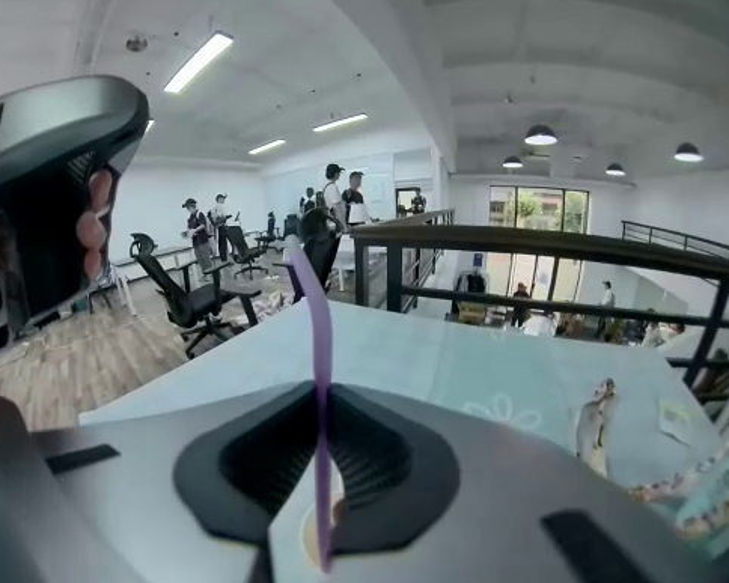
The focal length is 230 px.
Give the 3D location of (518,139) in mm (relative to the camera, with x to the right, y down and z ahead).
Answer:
(4820, -4432, 5504)

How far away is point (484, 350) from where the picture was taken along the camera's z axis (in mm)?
558

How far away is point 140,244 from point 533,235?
226.6 centimetres

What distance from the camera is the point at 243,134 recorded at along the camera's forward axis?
198.56 inches

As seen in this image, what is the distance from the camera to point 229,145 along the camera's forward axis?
4863mm

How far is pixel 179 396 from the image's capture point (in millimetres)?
365

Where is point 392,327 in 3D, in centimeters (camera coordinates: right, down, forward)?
(8.3, 10.7, 67.3)

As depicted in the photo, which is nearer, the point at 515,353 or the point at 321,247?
the point at 515,353

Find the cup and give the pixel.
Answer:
[308, 523]

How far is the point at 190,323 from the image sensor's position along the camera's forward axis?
157.3 centimetres

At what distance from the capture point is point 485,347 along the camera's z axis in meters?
0.571

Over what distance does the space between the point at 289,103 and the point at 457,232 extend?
213.26 inches

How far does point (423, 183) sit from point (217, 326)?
559.8 centimetres

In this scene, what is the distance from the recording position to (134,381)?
4.498ft

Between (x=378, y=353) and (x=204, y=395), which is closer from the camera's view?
(x=204, y=395)

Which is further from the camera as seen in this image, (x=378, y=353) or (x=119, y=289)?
(x=119, y=289)

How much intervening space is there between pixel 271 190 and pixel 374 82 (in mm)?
4131

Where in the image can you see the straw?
(318, 327)

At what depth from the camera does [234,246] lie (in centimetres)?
360.4
